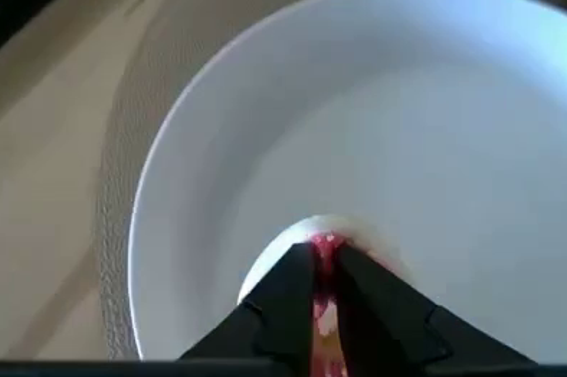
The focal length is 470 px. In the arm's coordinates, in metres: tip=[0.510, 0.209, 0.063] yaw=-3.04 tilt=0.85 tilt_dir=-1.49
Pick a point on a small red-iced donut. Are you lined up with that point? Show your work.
Small red-iced donut: pixel (325, 241)
Going straight down, the gripper lands at: (316, 317)
Error right in the image ≈ -0.001 m
Error up in the image ≈ 0.007 m
Image right, in the arm's axes = (cos(yaw), sin(yaw)) = (cos(-3.04), sin(-3.04)) = (-0.995, -0.101)
Image up, in the arm's axes = (-sin(yaw), cos(yaw)) = (0.101, -0.995)
Move = error right × image right + error up × image up = -0.001 × (-0.995, -0.101) + 0.007 × (0.101, -0.995) = (0.002, -0.007) m
Goal = tip + move = (0.510, 0.209) + (0.002, -0.007) = (0.512, 0.202) m
Distance to move = √(0.002² + (-0.007)²) = 0.007 m
Lined up (within 0.02 m)? 0.007 < 0.02, so yes
